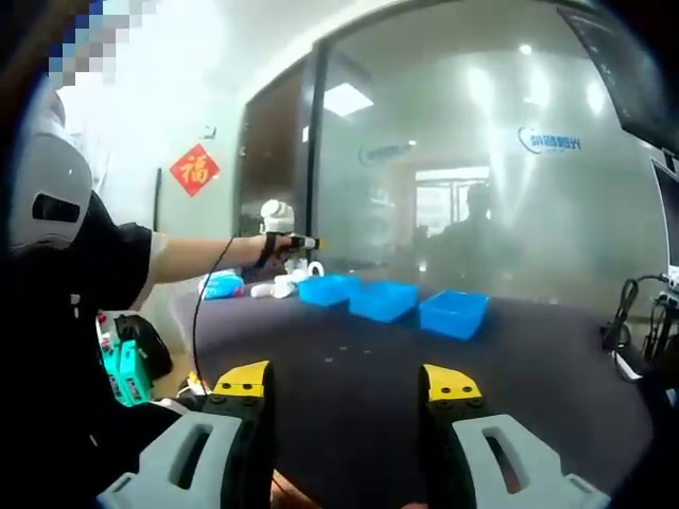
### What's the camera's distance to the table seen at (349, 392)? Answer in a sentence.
From the viewpoint of this photo, the table seen at (349, 392) is 9.4 inches away.

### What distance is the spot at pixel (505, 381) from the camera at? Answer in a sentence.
The spot at pixel (505, 381) sits 8.4 inches from the camera.

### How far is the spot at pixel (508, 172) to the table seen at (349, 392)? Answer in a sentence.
Going straight from the spot at pixel (508, 172) to the table seen at (349, 392) covers 28.3 inches.

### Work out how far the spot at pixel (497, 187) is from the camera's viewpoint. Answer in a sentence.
The distance between the camera and the spot at pixel (497, 187) comes out to 22.4 inches.

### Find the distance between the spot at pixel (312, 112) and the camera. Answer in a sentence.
Relative to the camera, the spot at pixel (312, 112) sits at a depth of 40.1 inches.

